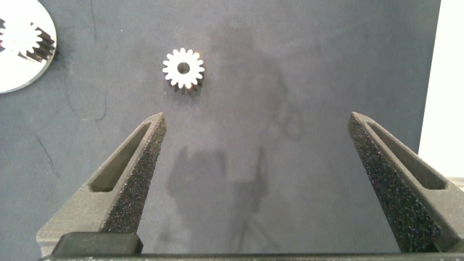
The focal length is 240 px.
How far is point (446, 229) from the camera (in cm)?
6.5
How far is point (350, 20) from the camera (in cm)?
36.1
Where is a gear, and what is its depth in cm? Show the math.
Location: (184, 71)
Endpoints: (165, 65), (203, 72)
Size in the image = sqrt((203 - 165)^2 + (72 - 65)^2) = 39 px
Real size ≈ 4.7 cm
Depth = focal length * real size / size in the image = 240 * 4.7 / 39 = 28.9 cm
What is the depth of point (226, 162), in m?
0.320
